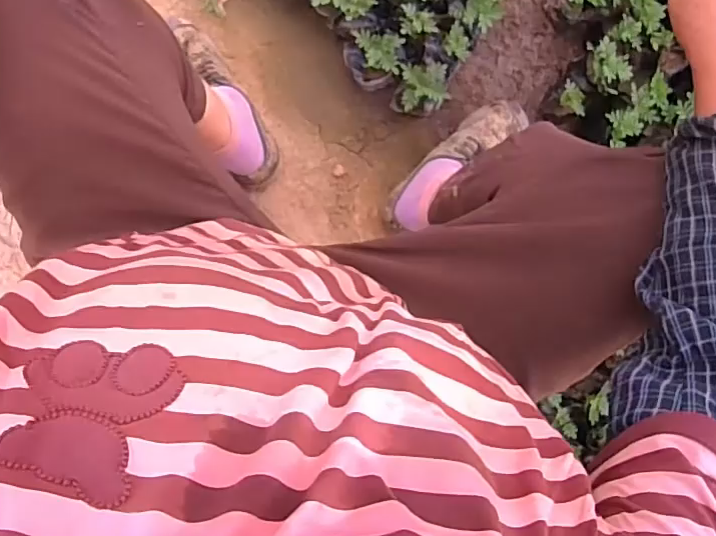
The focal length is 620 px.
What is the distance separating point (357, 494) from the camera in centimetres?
21.1

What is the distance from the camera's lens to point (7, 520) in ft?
0.51

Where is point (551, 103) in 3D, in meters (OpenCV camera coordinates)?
(0.275, -0.215, 0.805)

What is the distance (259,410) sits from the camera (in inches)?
8.98

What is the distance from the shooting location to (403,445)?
250mm

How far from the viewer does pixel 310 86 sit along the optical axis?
31.71 inches

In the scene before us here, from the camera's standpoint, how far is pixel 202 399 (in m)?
0.22

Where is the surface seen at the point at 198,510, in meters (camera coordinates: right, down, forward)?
(-0.047, 0.078, 0.181)

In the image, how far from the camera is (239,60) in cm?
76.8

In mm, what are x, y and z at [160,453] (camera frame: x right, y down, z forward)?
(-63, 64, 195)

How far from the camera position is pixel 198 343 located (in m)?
0.25

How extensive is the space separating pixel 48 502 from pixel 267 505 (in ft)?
0.23

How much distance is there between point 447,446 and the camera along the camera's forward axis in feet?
0.87
